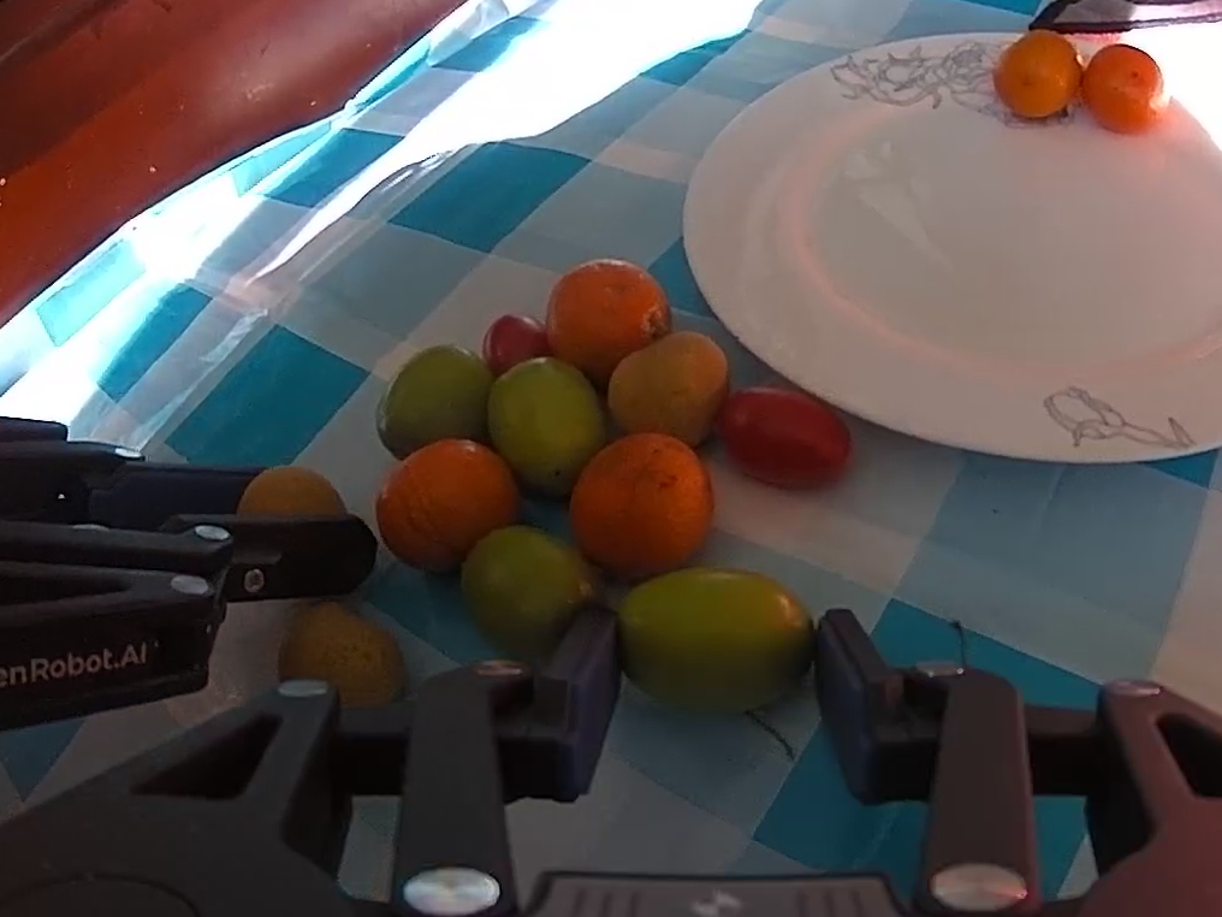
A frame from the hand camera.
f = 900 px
> 0.9cm: is the red tomato at (782,437) wider than that?
yes
> real length of the red tomato at (782,437)? Reply in plain English.
around 3.1cm
> Roughly how far is the white plate at (982,279) from the red tomato at (782,437) in the actual scene? Reply in plain English.
My estimate is 7.9cm.
